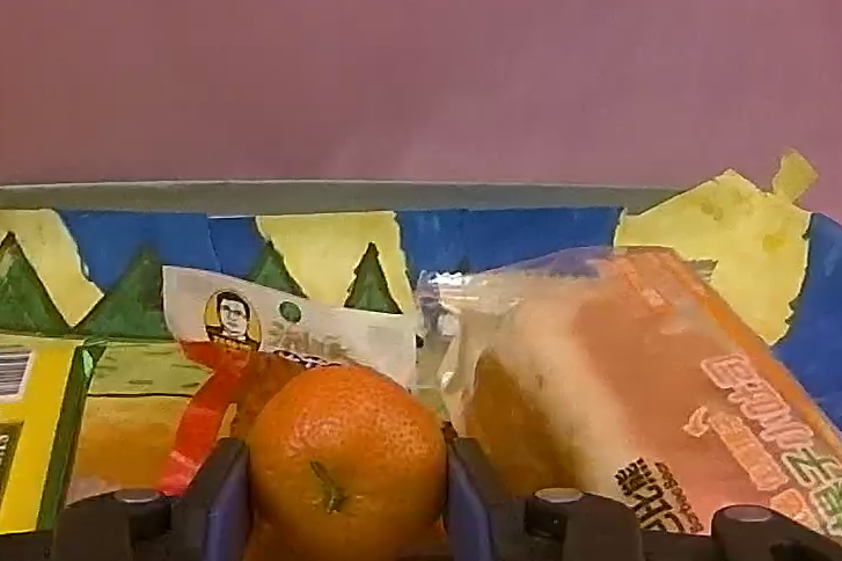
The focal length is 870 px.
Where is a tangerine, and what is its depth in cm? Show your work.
Location: (348, 459)
Edge pixels: (250, 465), (445, 465)
Size in the image = 445 - 250 = 195 px
Actual size ~ 3.2 cm
Depth = focal length * actual size / size in the image = 870 * 3.2 / 195 = 14.3 cm
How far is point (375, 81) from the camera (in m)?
0.342
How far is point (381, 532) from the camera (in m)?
0.134
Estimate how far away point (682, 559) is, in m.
0.090
